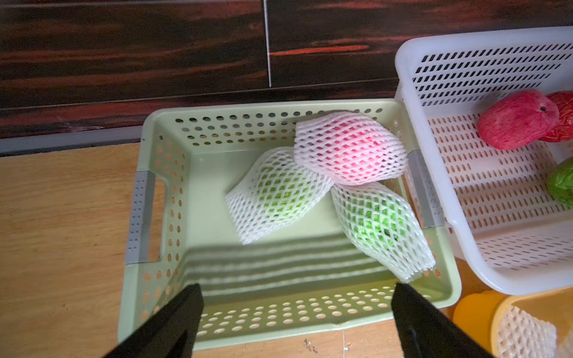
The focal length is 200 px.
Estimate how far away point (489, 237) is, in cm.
27.4
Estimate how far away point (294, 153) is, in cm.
21.5
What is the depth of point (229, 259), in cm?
24.6
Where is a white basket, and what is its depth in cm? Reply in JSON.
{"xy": [512, 228], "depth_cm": 28.9}
